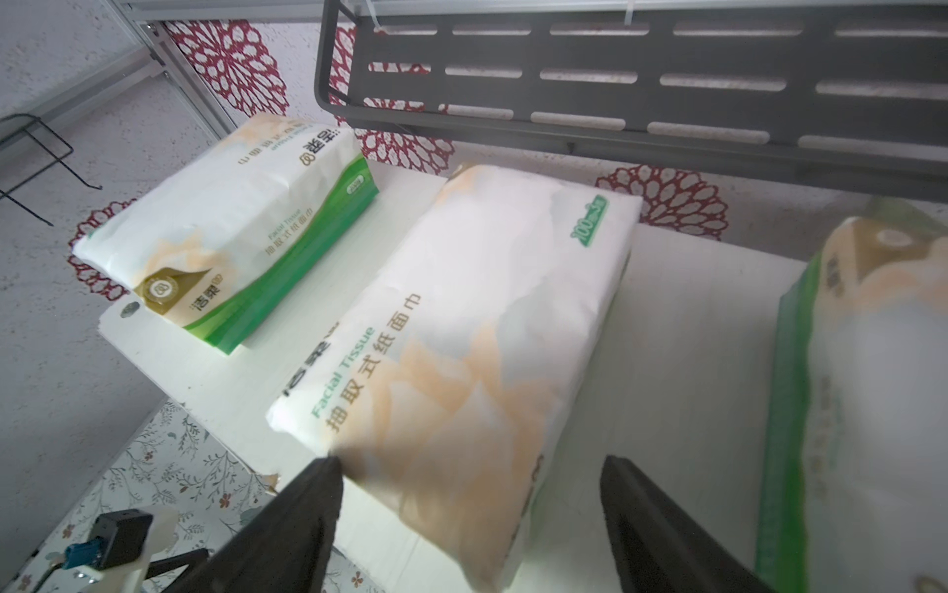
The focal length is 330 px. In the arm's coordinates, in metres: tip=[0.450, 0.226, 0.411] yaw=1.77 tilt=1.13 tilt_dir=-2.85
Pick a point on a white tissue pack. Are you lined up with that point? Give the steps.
White tissue pack: pixel (436, 388)
Where the gripper would land if lowered vertically: (471, 480)
Gap right in the picture ~ -0.008 m
Gap up in the picture ~ 0.021 m
Picture right, in the arm's axes = (cos(yaw), sin(yaw)) = (cos(1.77), sin(1.77)) = (-0.198, 0.980)
Picture up, in the arm's axes = (-sin(yaw), cos(yaw)) = (-0.980, -0.198)
Move = gap right * picture right + gap up * picture up = -0.008 * (-0.198, 0.980) + 0.021 * (-0.980, -0.198) = (-0.019, -0.012) m
Target = tip + move = (0.450, 0.226) + (-0.019, -0.012) = (0.431, 0.214) m
Length of the move = sqrt((-0.019)**2 + (-0.012)**2) = 0.022 m
Lined up (within 0.02 m)? 0.022 >= 0.02, so no
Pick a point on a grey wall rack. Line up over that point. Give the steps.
Grey wall rack: pixel (814, 54)
Where the gripper would land if lowered vertically: (471, 480)
Gap right in the picture ~ 0.218 m
Gap up in the picture ~ 0.223 m
Picture right, in the arm's axes = (cos(yaw), sin(yaw)) = (cos(1.77), sin(1.77)) = (-0.198, 0.980)
Picture up, in the arm's axes = (-sin(yaw), cos(yaw)) = (-0.980, -0.198)
Move = gap right * picture right + gap up * picture up = 0.218 * (-0.198, 0.980) + 0.223 * (-0.980, -0.198) = (-0.262, 0.169) m
Target = tip + move = (0.450, 0.226) + (-0.262, 0.169) = (0.188, 0.395) m
Length of the move = sqrt((-0.262)**2 + 0.169**2) = 0.312 m
Lined up to begin with (within 0.02 m)? 0.312 >= 0.02, so no
